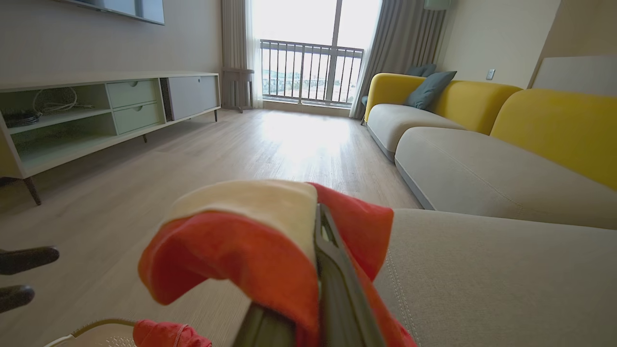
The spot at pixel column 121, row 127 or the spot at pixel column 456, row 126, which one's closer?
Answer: the spot at pixel column 121, row 127
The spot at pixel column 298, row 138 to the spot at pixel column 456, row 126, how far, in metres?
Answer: 1.32 m
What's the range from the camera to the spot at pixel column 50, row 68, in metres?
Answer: 1.25 m
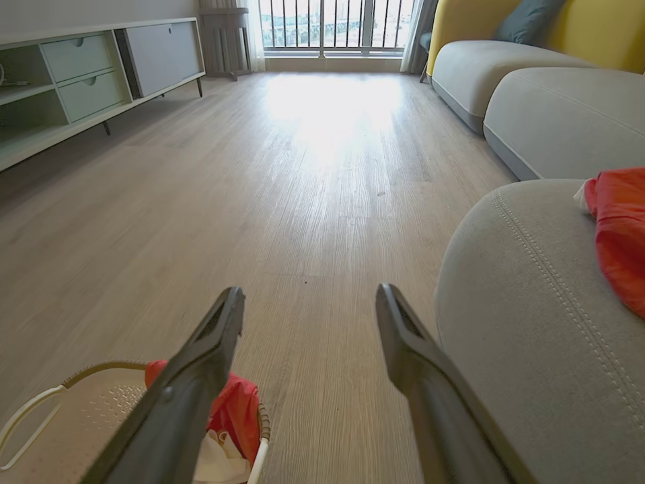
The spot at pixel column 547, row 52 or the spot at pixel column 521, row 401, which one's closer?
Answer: the spot at pixel column 521, row 401
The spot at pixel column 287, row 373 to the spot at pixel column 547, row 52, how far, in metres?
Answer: 1.87 m
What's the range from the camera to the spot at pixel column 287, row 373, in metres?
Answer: 0.61 m
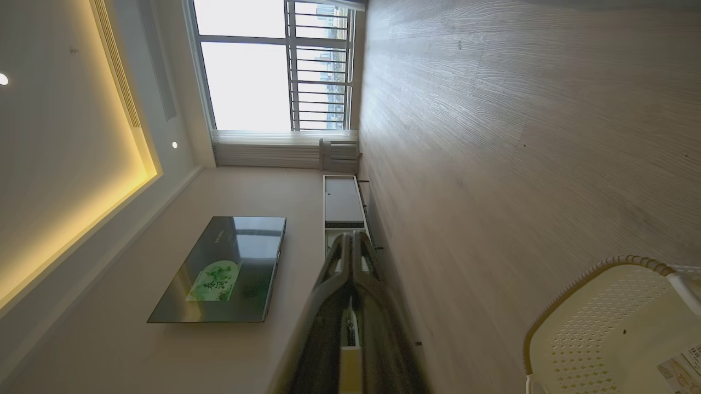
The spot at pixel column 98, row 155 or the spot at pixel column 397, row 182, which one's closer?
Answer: the spot at pixel column 397, row 182
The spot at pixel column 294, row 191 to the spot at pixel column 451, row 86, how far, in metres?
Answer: 2.49 m
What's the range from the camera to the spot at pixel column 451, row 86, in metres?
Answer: 1.04 m
